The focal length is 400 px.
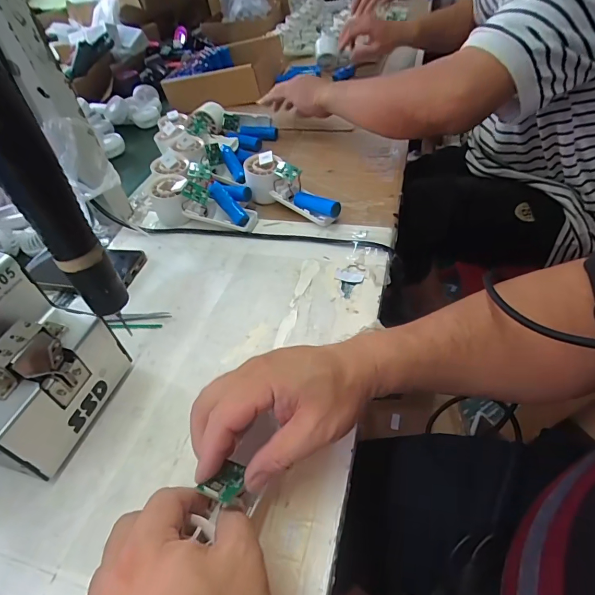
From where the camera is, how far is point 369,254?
1.602 feet

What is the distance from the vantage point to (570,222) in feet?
2.29

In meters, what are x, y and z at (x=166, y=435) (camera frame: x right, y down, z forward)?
(-0.119, 0.125, 0.360)

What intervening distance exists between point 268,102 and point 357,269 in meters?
0.43

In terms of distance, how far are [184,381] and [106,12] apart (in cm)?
151.2

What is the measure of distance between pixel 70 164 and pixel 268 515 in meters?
0.49

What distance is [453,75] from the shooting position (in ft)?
1.61

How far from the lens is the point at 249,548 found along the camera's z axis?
0.718 feet

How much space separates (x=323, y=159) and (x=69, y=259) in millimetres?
471

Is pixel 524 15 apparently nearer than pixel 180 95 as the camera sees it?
Yes

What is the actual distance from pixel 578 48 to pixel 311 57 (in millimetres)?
705

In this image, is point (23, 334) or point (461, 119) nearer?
point (23, 334)

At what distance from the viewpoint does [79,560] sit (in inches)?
11.66

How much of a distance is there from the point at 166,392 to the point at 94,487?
0.10 metres

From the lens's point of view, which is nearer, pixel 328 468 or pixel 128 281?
pixel 328 468

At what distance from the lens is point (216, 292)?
0.48m

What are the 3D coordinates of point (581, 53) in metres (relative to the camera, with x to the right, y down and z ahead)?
(0.347, -0.298, 0.484)

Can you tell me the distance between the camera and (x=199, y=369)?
40.3cm

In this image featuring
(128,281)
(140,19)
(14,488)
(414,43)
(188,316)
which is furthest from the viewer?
(140,19)

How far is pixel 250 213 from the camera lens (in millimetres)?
555

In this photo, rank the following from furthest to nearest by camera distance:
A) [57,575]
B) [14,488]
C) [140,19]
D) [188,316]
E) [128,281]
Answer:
[140,19] → [128,281] → [188,316] → [14,488] → [57,575]

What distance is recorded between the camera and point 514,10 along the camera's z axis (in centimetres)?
47.6

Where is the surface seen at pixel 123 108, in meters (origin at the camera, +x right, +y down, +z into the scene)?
(-0.393, -0.427, 0.896)
